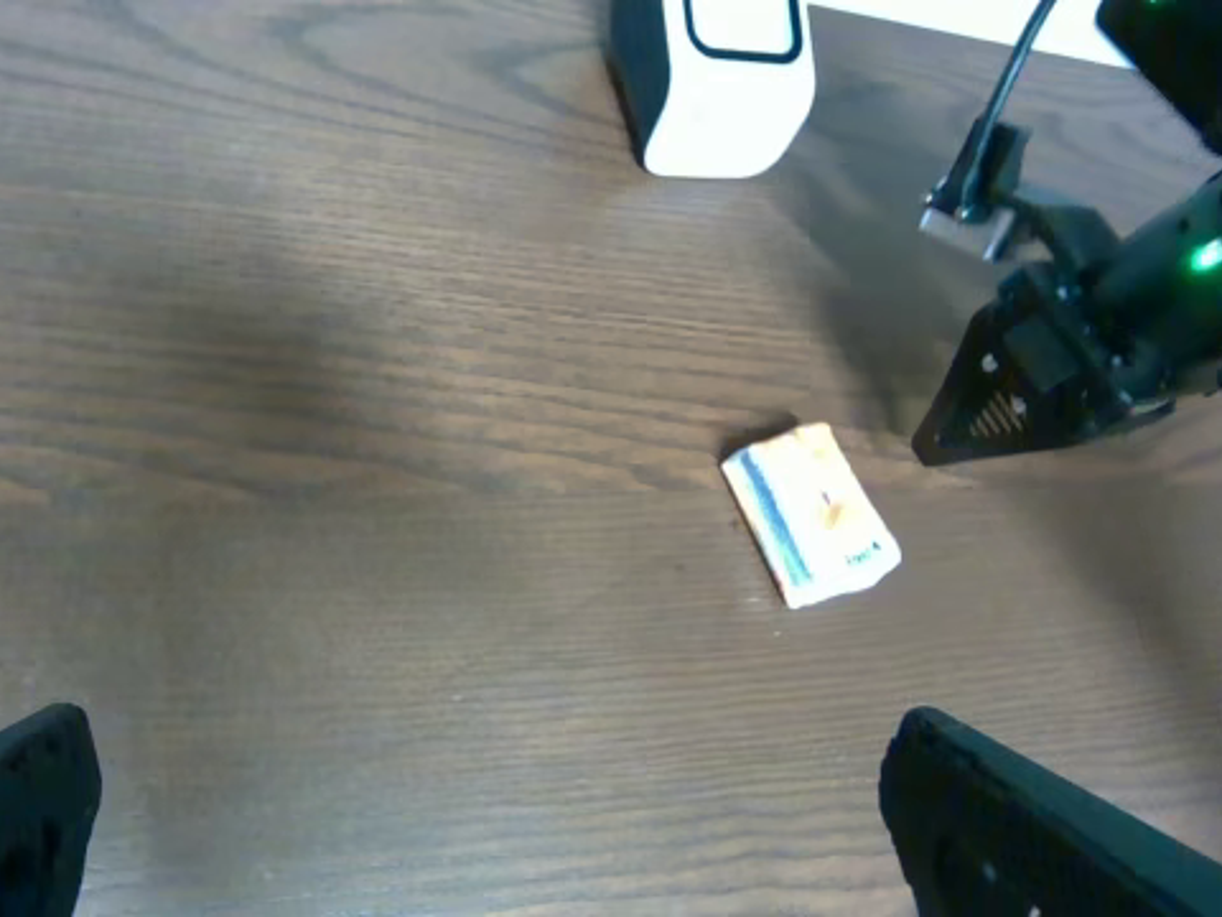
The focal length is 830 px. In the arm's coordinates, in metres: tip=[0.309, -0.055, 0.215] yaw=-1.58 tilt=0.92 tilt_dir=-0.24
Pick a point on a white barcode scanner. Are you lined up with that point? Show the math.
White barcode scanner: pixel (706, 54)
Where the gripper would land if it went straight down: (298, 807)
Error right in the image ≈ 0.153 m
Error up in the image ≈ 0.341 m
Image right, in the arm's axes = (cos(yaw), sin(yaw)) = (cos(-1.58), sin(-1.58)) = (-0.009, -1.000)
Image up, in the arm's axes = (-sin(yaw), cos(yaw)) = (1.000, -0.009)
Move = error right × image right + error up × image up = 0.153 × (-0.009, -1.000) + 0.341 × (1.000, -0.009) = (0.340, -0.156) m
Target = tip + move = (0.309, -0.055) + (0.340, -0.156) = (0.649, -0.211) m
Distance to move = √(0.340² + (-0.156)²) = 0.374 m
Lined up (within 0.02 m)? 0.374 ≥ 0.02, so no
